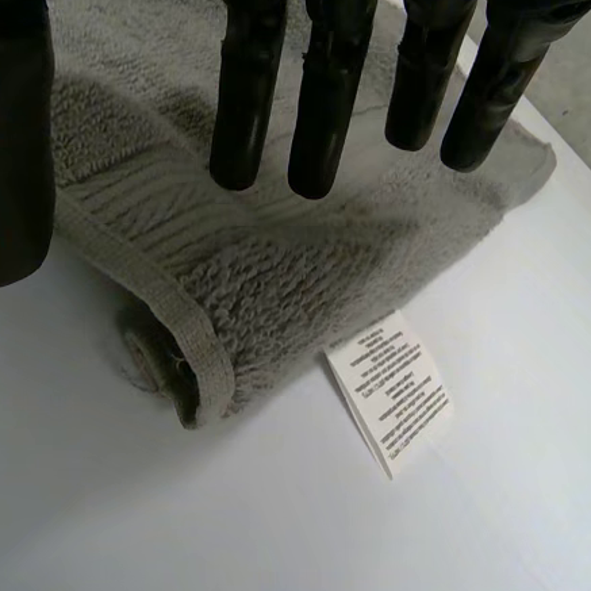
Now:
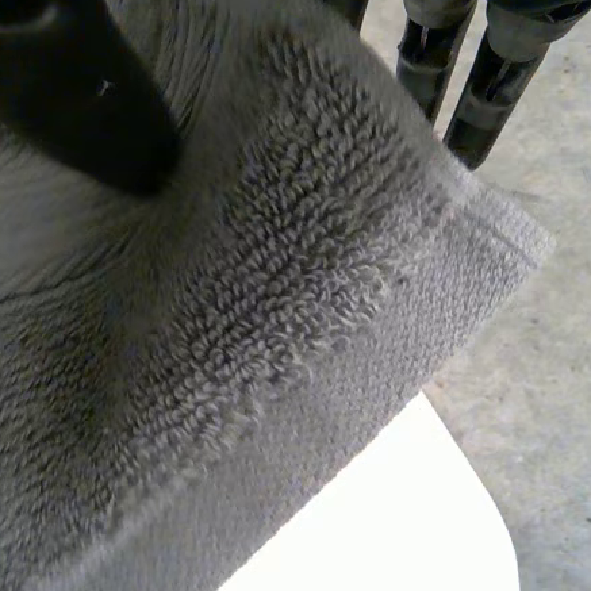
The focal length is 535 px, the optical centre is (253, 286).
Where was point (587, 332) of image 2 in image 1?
out of view
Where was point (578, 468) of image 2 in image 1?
out of view
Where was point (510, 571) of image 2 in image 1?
out of view
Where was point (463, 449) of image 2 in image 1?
out of view
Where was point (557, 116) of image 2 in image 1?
out of view
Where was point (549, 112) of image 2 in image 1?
out of view
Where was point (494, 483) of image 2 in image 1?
out of view
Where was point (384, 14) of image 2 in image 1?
out of view
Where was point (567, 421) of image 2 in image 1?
out of view
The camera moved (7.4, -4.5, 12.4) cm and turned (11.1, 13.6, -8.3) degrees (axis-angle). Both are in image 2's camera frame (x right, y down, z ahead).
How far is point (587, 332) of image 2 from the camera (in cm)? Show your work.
Same point in image 1: out of view, so can't triangulate
Depth ≈ 46.9 cm
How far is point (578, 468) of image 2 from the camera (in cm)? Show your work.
Same point in image 1: out of view, so can't triangulate
Depth ≈ 48.7 cm
